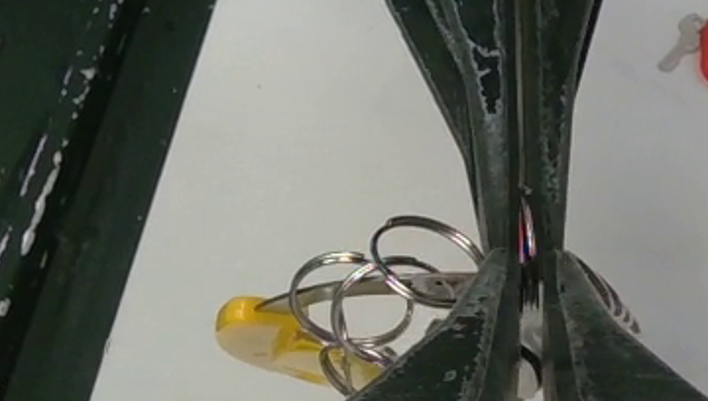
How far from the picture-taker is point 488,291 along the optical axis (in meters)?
0.119

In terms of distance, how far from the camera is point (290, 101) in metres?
0.435

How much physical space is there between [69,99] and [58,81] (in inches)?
0.40

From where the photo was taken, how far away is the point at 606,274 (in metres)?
0.430

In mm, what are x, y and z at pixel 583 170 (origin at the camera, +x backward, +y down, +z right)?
(-448, -16, 125)

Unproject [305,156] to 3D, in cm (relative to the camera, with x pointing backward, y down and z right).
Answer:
(-42.6, -2.2, -2.1)

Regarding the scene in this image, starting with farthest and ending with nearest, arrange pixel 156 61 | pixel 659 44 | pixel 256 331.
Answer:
pixel 659 44, pixel 156 61, pixel 256 331

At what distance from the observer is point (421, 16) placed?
0.185 m

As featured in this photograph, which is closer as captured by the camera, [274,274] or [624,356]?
[624,356]

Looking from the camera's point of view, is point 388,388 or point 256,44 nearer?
point 388,388

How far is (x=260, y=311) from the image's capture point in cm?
18.8

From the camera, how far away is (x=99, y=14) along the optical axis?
0.432 meters

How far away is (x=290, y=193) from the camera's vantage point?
0.418 m

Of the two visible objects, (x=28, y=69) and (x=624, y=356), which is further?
(x=28, y=69)

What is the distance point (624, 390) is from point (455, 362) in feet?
0.064

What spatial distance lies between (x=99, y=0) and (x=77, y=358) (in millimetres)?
169

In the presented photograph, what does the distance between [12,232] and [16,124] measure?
0.162ft

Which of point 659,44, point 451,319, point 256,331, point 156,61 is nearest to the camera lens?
point 451,319

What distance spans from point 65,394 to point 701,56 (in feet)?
1.255

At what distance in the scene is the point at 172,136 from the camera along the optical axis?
420 mm

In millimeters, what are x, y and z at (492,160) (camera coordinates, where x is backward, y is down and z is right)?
(-146, -7, 24)

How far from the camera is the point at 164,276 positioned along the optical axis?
0.396m
